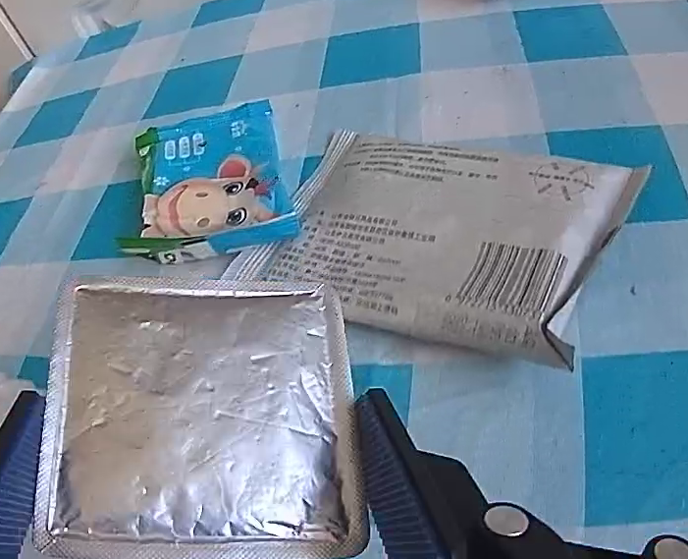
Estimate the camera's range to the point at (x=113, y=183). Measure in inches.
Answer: 12.2
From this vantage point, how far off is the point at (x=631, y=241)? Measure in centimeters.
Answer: 21.0
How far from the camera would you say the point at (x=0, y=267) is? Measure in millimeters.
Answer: 289
